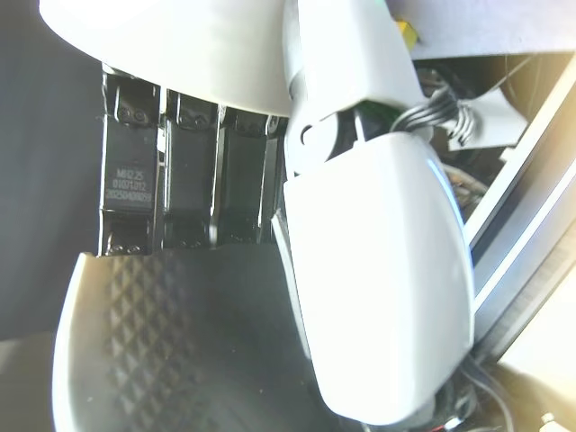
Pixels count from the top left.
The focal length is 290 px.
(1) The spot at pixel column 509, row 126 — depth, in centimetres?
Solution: 92.8 cm
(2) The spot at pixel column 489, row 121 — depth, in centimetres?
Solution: 98.2 cm
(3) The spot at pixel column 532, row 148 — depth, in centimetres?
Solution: 41.8 cm
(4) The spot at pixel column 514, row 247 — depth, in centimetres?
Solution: 40.2 cm
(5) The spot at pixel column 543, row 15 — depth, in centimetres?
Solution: 21.5 cm
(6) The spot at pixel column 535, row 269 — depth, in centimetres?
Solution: 37.2 cm
